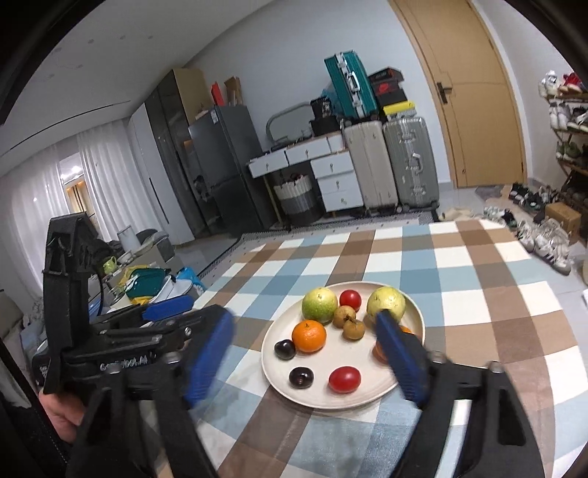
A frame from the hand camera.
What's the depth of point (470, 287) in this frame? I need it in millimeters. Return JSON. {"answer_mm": 260}
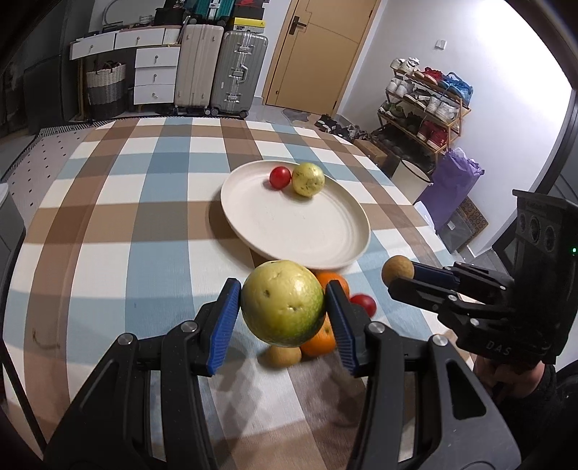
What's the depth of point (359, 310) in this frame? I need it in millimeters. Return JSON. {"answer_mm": 92}
